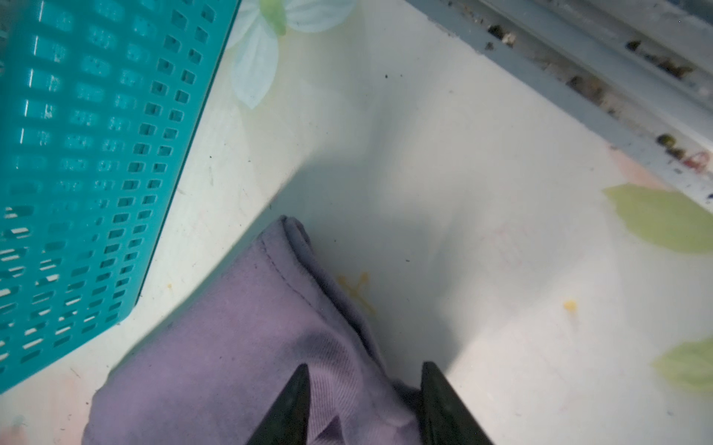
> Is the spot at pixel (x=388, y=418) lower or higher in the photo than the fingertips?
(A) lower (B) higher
A
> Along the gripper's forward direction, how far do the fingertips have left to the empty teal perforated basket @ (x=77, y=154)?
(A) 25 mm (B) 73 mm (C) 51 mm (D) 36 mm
C
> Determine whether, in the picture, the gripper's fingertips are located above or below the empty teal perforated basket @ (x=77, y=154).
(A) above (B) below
B
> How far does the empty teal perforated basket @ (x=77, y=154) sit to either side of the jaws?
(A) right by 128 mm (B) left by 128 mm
B
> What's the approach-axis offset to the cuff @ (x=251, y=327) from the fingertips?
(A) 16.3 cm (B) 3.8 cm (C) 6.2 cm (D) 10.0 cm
B
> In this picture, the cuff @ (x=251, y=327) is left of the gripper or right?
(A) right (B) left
B
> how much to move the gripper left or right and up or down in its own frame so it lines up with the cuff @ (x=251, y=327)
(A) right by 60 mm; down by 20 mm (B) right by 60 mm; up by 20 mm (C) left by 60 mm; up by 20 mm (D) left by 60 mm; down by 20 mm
D
